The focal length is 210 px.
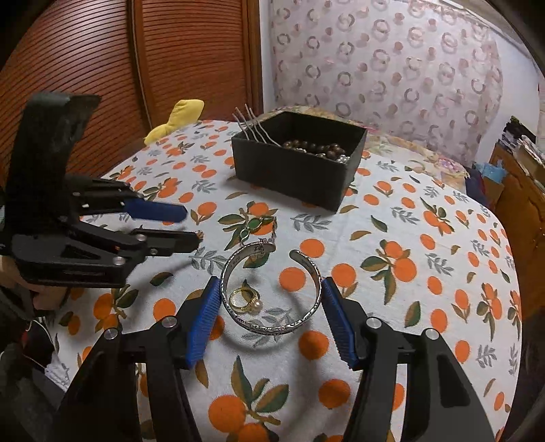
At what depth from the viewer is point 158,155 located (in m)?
0.33

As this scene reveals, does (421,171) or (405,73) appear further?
(405,73)

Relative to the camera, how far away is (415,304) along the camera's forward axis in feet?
0.44

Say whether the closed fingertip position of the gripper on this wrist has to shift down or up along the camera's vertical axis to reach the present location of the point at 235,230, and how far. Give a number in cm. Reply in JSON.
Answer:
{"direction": "up", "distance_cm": 3.6}

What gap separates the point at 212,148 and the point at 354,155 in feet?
0.78

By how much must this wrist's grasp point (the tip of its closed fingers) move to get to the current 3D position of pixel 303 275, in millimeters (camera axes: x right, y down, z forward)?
(24, -1, 31)

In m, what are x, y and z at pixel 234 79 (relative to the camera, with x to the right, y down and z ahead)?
(-0.215, -0.880, 0.984)

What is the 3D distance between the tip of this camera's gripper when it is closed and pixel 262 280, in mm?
30

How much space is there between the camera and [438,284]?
0.14 m

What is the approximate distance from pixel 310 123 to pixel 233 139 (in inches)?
5.09

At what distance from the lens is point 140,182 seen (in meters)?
0.27

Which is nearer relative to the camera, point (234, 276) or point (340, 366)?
point (340, 366)

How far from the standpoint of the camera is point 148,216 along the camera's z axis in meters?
0.16

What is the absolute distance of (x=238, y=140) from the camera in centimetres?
20.8

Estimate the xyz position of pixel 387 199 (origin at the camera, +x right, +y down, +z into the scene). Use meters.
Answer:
(0.138, -0.036, 0.221)

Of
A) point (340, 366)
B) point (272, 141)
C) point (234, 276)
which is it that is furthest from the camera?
point (272, 141)

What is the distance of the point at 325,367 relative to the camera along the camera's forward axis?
0.11 m

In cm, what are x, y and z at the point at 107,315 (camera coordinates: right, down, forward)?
(-14.4, 7.5, 13.0)

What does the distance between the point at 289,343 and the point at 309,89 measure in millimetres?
2238

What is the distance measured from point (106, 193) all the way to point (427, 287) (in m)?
0.29

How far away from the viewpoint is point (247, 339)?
0.13 meters

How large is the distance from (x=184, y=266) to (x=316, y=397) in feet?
0.47

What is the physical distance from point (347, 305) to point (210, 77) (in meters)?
1.17

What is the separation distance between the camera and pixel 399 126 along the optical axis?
152.5cm

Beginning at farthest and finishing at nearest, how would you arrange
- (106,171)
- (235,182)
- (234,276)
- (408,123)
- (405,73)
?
(408,123), (405,73), (106,171), (235,182), (234,276)

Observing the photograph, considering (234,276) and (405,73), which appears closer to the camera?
(234,276)

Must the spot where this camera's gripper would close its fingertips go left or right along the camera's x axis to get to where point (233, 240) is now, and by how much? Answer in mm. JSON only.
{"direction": "left", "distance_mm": 36}
